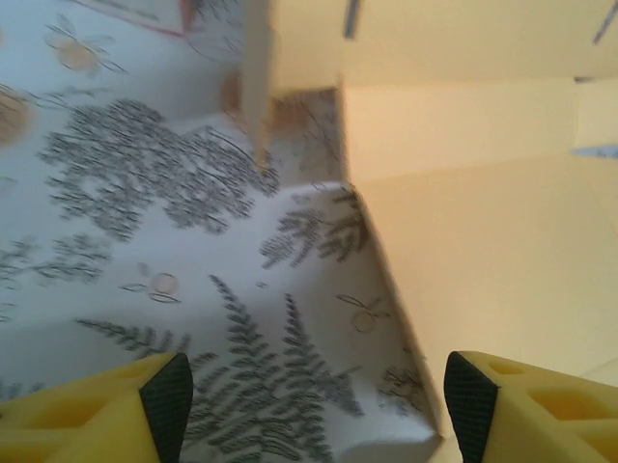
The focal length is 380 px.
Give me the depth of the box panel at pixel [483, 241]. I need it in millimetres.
166 millimetres
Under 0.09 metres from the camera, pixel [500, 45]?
No
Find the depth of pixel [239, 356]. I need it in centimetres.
12.7 centimetres
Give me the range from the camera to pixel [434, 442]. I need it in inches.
5.3 inches
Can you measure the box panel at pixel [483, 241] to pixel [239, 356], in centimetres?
11.4 centimetres
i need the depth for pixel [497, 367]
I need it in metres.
0.079 metres
